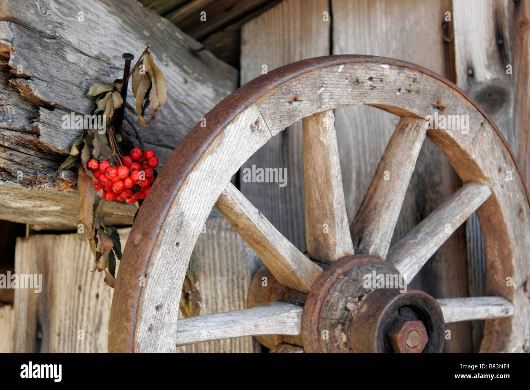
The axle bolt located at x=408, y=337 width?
The width across the axle bolt located at x=408, y=337 works out to 30 millimetres.
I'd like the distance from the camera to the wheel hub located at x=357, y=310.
The estimated depth of the wheel hub located at x=357, y=310 from the camera is 583 millimetres.
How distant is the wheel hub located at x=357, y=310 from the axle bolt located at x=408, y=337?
The axle bolt located at x=408, y=337 and the wheel hub located at x=357, y=310 sit about 47 millimetres from each other.
